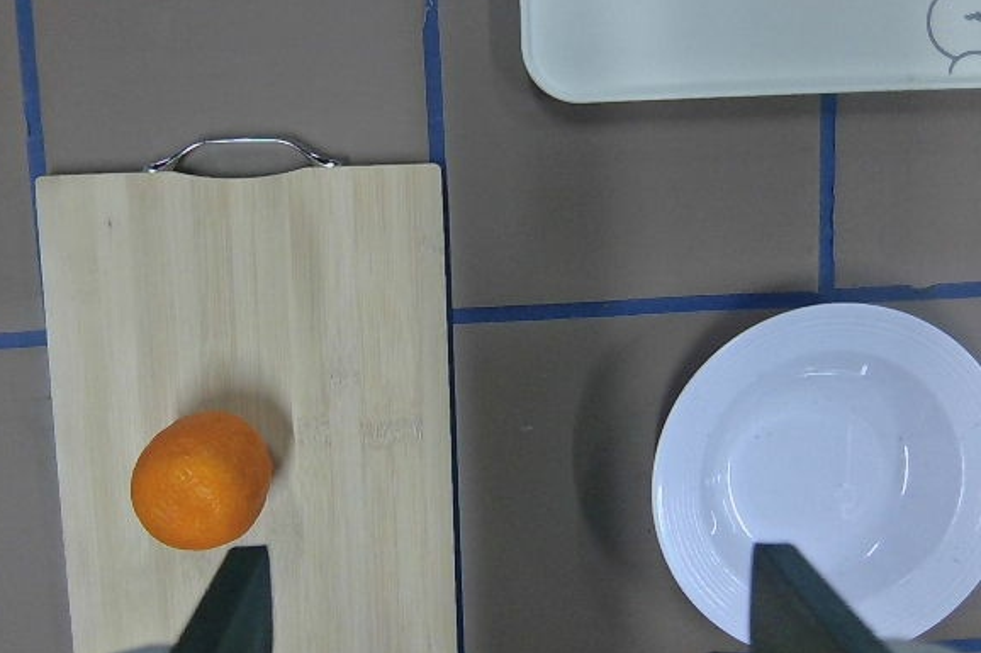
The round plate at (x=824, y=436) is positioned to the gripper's right.
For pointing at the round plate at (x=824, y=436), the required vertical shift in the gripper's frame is down.
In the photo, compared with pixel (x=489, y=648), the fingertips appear higher.
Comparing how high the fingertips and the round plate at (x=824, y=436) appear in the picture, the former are lower.
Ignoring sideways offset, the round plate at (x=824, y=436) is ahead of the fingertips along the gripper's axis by 33 cm.
